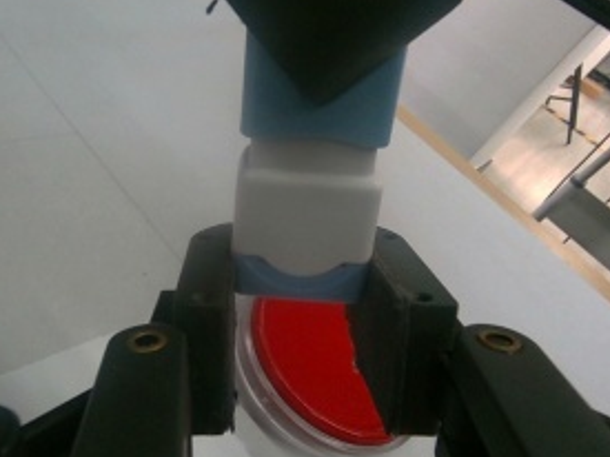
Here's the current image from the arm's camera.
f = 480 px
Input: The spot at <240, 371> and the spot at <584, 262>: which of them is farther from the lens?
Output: the spot at <584, 262>
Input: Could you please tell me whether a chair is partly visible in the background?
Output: Yes, part of a chair can be seen in the background.
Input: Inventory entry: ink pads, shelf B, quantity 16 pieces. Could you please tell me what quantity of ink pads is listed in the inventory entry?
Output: The entry lists 16 pieces.
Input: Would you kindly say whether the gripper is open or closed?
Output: The gripper is closed around a blue and white object.
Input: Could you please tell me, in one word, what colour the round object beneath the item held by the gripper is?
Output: Red
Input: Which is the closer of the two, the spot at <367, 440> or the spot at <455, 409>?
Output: the spot at <455, 409>
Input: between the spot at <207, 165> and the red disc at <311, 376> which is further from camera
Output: the spot at <207, 165>
